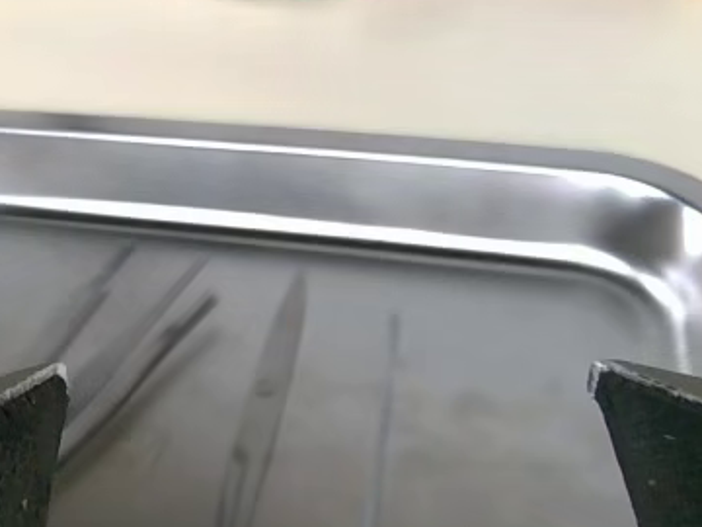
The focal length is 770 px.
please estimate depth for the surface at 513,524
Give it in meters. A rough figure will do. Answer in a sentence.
From the viewpoint of this photo, the surface at 513,524 is 0.16 meters away.
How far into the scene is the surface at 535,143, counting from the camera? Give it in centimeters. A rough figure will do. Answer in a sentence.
Seen from the camera, the surface at 535,143 lies at a depth of 26 centimeters.
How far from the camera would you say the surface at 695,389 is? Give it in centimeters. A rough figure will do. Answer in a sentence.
The distance from the camera to the surface at 695,389 is 9 centimeters.
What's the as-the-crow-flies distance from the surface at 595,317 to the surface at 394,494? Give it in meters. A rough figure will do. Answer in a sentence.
Between the surface at 595,317 and the surface at 394,494, the distance is 0.08 meters.
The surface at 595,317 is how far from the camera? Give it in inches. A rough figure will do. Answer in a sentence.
The surface at 595,317 lies at roughly 8 inches from the camera.
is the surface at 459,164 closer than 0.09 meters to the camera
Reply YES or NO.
NO
